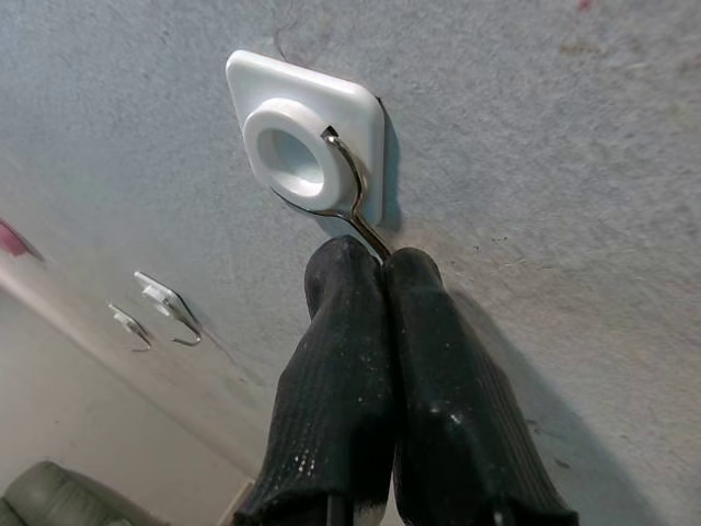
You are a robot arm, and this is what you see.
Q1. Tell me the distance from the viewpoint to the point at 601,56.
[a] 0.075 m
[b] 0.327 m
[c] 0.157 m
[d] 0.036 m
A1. a

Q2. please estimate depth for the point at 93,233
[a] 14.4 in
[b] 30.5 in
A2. a

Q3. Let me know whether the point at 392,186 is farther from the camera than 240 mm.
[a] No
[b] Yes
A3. a

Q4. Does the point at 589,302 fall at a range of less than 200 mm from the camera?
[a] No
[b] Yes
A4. b

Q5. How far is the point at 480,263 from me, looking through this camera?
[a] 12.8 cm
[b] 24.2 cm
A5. a

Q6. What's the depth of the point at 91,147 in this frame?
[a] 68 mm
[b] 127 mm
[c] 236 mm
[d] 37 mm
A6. c

